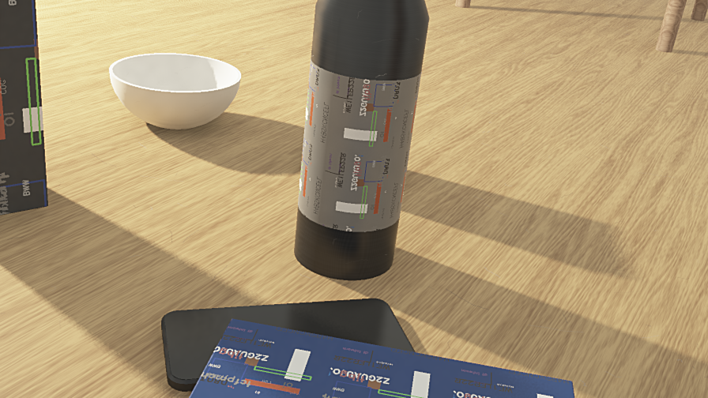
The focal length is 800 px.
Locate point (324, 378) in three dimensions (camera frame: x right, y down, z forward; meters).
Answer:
(-0.014, 0.087, 0.384)

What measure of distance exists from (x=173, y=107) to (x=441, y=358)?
44.1 centimetres

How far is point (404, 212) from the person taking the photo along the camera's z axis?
0.684 m

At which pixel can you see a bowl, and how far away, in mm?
[175,78], 861 mm

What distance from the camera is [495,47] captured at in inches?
49.55

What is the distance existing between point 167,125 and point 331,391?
1.545ft

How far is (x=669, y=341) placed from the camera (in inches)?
21.52

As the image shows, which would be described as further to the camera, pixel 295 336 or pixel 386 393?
pixel 295 336

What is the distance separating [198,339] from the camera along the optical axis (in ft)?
1.564

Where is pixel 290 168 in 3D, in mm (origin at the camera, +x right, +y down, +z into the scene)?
(-59, -28, 742)

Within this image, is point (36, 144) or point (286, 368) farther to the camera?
point (36, 144)

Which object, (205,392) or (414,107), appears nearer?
(205,392)

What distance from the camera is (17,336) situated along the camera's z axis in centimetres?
47.4

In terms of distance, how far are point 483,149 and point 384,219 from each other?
31.1 centimetres

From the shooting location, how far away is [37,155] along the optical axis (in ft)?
1.973

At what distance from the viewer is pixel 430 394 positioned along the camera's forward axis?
1.252 feet

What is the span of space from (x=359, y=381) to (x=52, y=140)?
1.568 feet

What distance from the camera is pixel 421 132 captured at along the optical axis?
87.0cm
